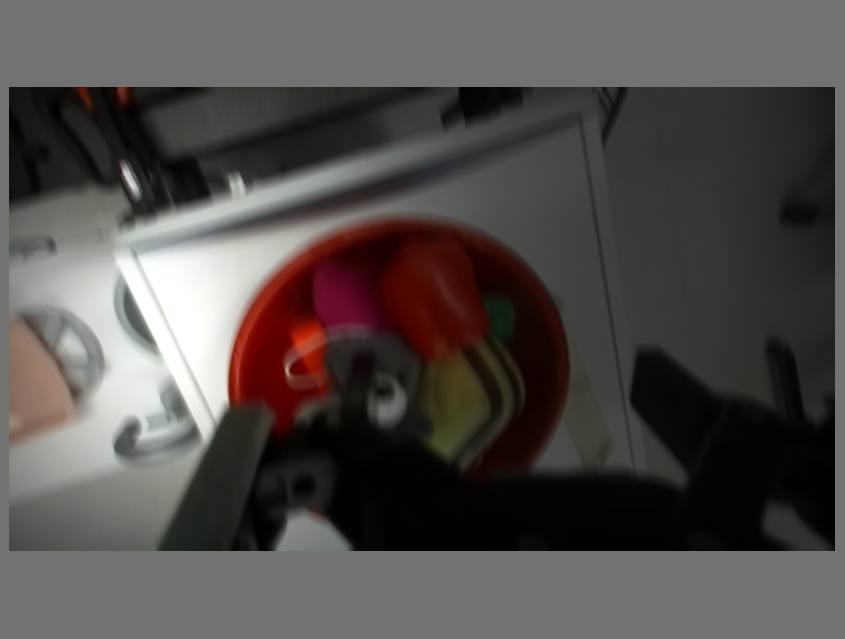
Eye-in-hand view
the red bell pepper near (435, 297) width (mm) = 38
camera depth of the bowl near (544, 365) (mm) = 235
